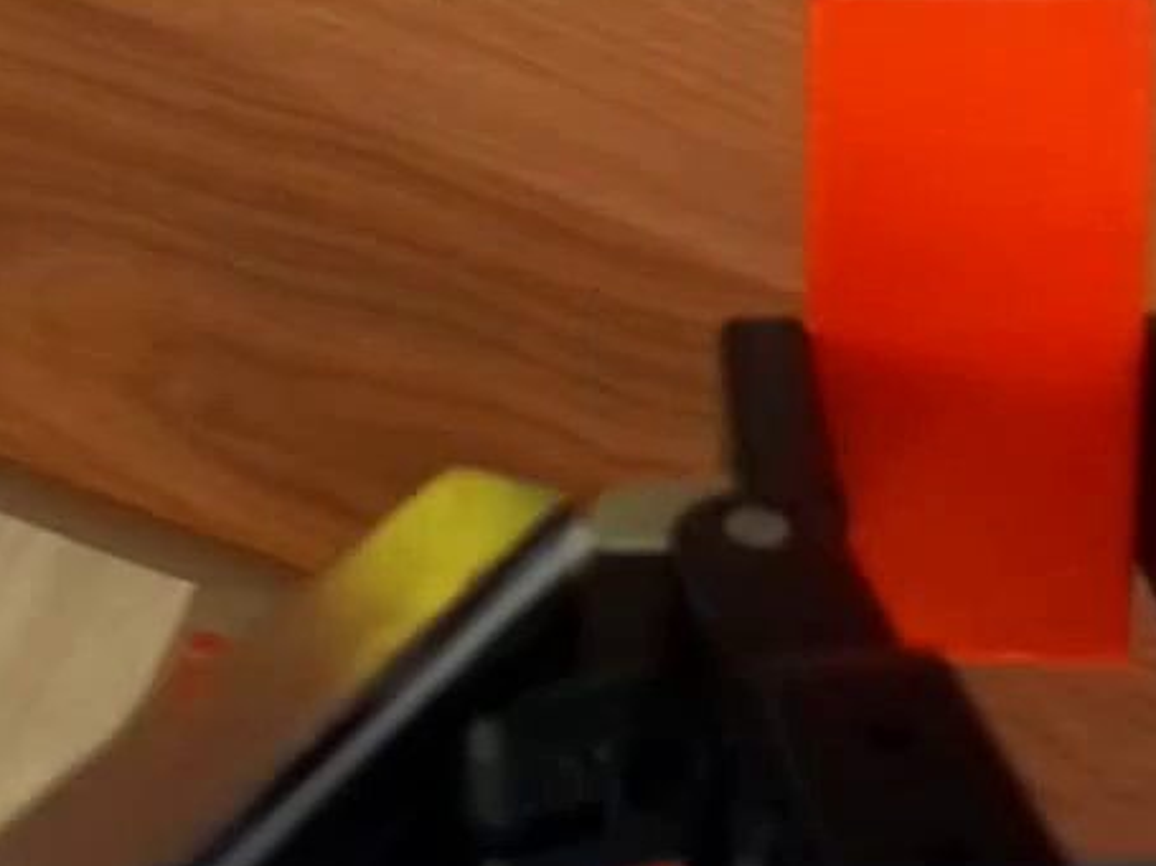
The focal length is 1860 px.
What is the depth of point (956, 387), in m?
0.161
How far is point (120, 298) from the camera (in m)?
0.370
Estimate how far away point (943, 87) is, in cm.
15.8
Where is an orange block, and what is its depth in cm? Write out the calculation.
Position in the image: (979, 206)
Opposite edges: (804, 319), (1144, 322)
Apparent span = √((1144 − 804)² + (322 − 319)²) = 340 px
True span ≈ 2.9 cm
Distance = focal length × true span ÷ apparent span = 1860 × 2.9 ÷ 340 = 15.9 cm
